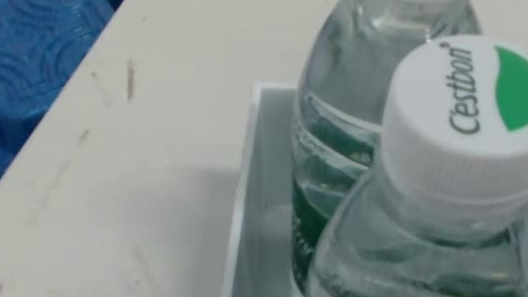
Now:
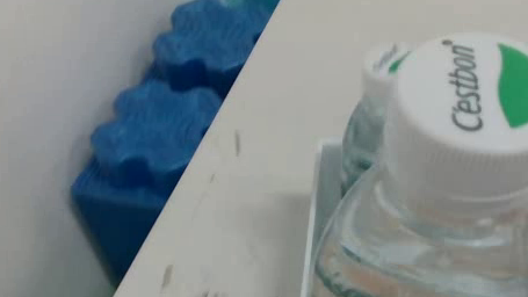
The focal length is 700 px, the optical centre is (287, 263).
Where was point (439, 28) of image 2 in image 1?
out of view
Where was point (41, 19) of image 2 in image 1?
out of view
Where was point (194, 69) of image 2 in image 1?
out of view
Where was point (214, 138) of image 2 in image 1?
[93, 71]
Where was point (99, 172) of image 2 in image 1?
out of view
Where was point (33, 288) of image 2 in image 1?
out of view
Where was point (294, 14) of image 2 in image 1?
out of view
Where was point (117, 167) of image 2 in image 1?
out of view
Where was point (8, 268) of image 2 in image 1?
out of view
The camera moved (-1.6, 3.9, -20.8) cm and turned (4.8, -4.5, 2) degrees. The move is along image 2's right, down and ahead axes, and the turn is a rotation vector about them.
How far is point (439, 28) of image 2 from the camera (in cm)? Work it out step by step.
Match in image 1: out of view, so can't triangulate
Depth ~ 69.8 cm
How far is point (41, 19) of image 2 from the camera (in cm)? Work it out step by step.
Match in image 1: out of view, so can't triangulate
Depth ~ 62.5 cm
